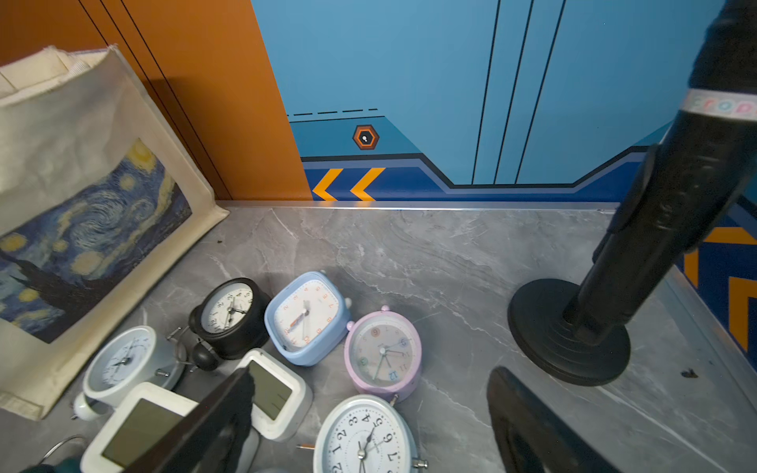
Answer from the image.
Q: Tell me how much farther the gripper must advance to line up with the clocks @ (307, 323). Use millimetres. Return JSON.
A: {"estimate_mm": 177}
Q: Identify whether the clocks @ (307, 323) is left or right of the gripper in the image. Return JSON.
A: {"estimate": "left"}
